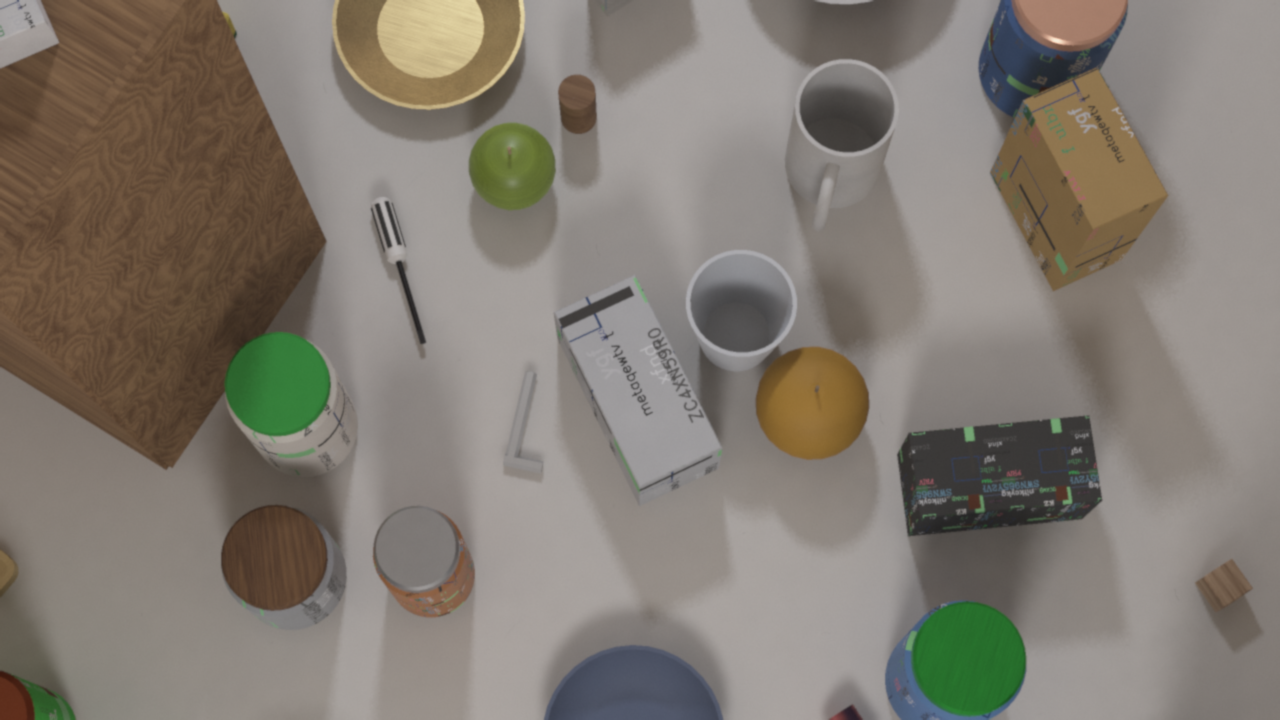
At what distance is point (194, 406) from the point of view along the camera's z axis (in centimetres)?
156.5

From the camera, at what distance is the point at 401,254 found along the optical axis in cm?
162.2

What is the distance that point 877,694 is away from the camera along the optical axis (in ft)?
5.106

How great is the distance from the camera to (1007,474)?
152.0 centimetres

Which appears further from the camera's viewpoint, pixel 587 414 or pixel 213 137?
pixel 587 414

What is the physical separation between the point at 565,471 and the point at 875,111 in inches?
13.64

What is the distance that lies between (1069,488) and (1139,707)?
0.170 meters

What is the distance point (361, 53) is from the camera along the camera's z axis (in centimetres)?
166.3

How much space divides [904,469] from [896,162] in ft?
0.798

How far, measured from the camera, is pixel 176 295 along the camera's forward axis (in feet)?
4.620

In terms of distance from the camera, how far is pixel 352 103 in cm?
166.7

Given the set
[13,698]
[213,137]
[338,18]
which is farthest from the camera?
[338,18]

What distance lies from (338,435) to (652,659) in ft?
0.884

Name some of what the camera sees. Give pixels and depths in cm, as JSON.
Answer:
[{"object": "cylinder", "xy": [577, 104], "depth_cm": 161.2}, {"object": "mug", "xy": [840, 123], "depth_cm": 165.9}]

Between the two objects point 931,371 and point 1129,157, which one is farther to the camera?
point 931,371

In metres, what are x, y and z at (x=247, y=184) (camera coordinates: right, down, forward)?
(-0.253, -0.113, 1.417)

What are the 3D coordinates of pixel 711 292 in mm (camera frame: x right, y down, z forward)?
(52, -49, 1589)

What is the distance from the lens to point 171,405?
4.980ft
